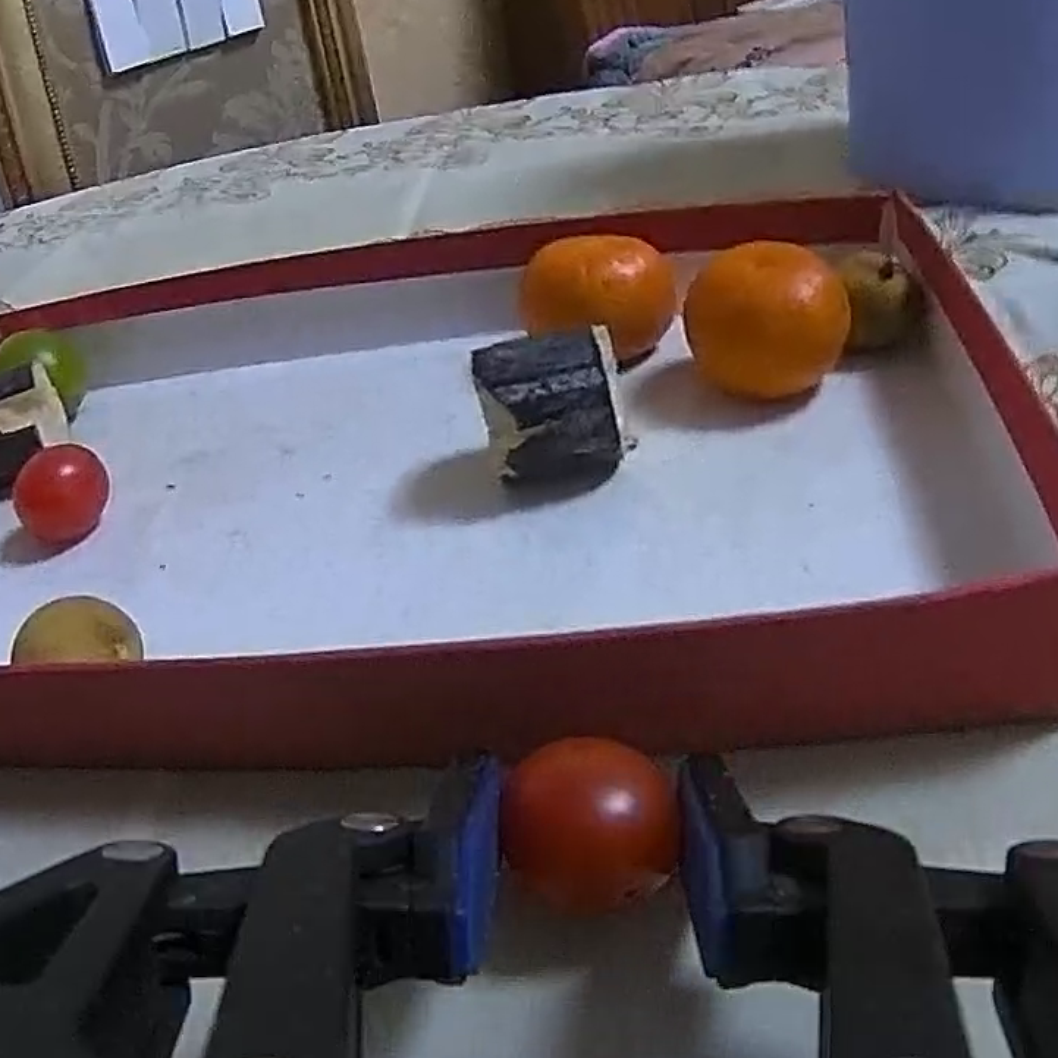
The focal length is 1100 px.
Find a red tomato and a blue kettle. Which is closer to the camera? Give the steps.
Red tomato: pixel (589, 821), depth ~ 13.0 cm
Blue kettle: pixel (1029, 12), depth ~ 36.4 cm
Comparison: 13.0 < 36.4
Closer: red tomato
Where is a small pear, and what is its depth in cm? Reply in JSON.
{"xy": [882, 291], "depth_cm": 28.7}
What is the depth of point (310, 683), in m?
0.18
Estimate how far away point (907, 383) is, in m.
0.28
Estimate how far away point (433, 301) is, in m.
0.34
